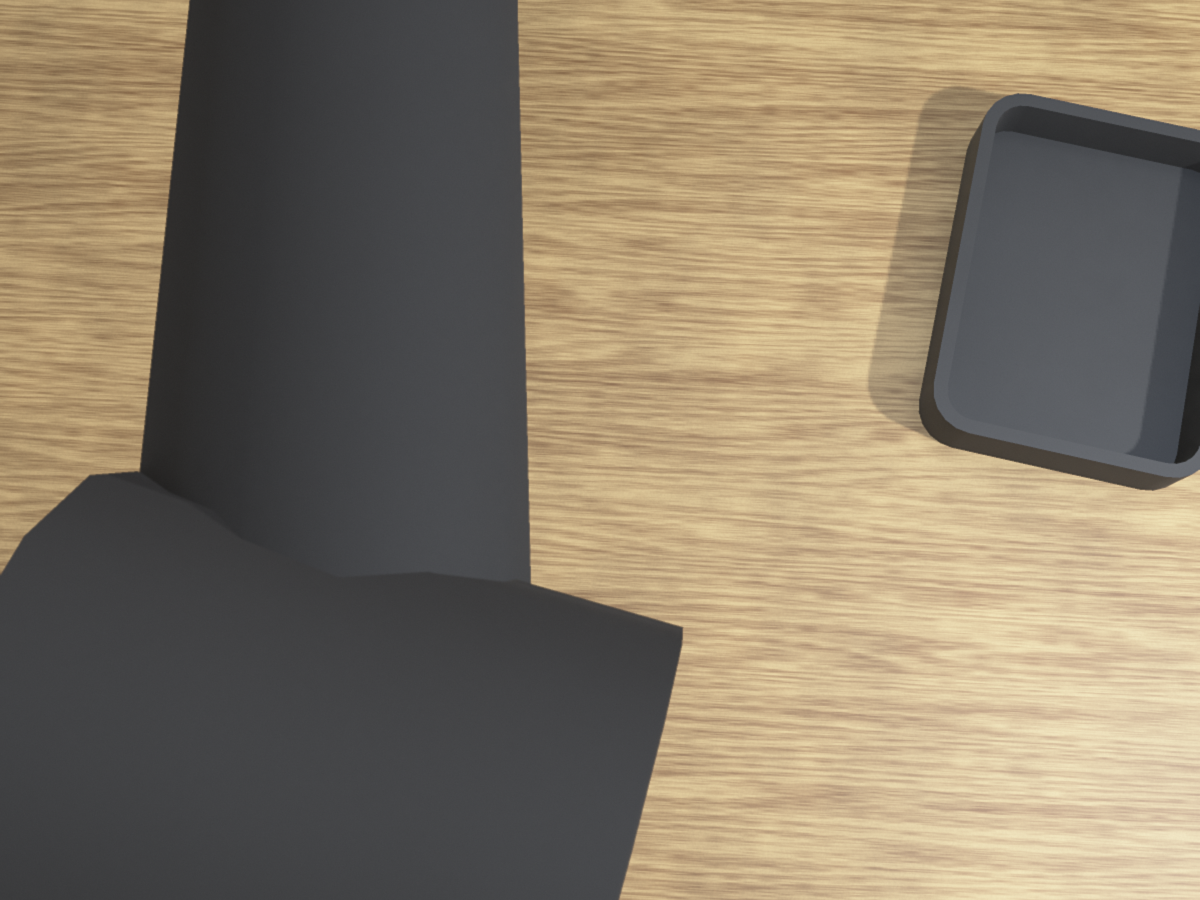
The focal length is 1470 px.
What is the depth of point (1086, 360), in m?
0.63
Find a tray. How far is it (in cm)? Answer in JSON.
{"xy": [1072, 296], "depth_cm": 63.9}
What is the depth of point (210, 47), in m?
0.23
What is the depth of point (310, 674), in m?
0.17
